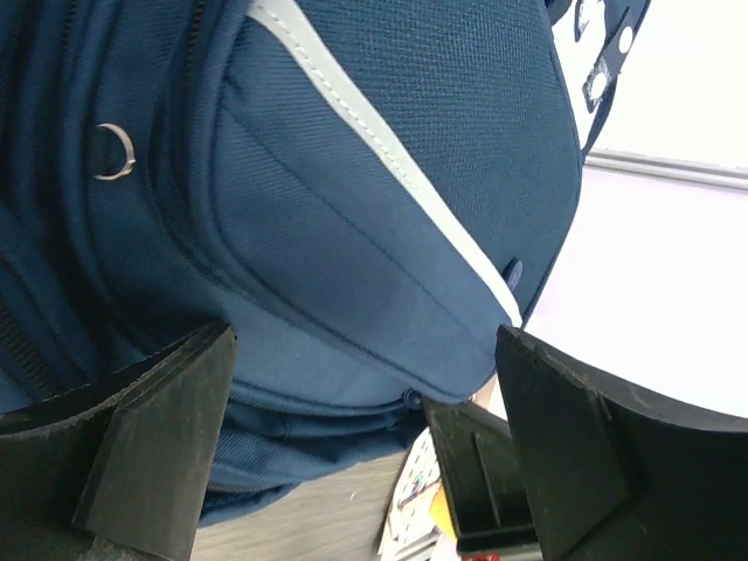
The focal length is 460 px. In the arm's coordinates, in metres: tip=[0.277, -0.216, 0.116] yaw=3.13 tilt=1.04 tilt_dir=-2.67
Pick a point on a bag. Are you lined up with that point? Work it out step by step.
Bag: pixel (336, 178)
Spot straight below the gripper: (344, 331)
Gap right in the image ≈ -0.004 m
Gap up in the image ≈ 0.052 m
Image right, in the arm's axes = (cos(yaw), sin(yaw)) = (cos(3.13), sin(3.13)) = (-1.000, 0.012)
Image up, in the arm's axes = (-sin(yaw), cos(yaw)) = (-0.012, -1.000)
Move = gap right * image right + gap up * image up = -0.004 * (-1.000, 0.012) + 0.052 * (-0.012, -1.000) = (0.003, -0.052) m
Goal = tip + move = (0.277, -0.216) + (0.003, -0.052) = (0.280, -0.268) m
Distance to move = sqrt(0.003^2 + (-0.052)^2) = 0.052 m
Lined up (within 0.02 m)? 0.052 >= 0.02, so no
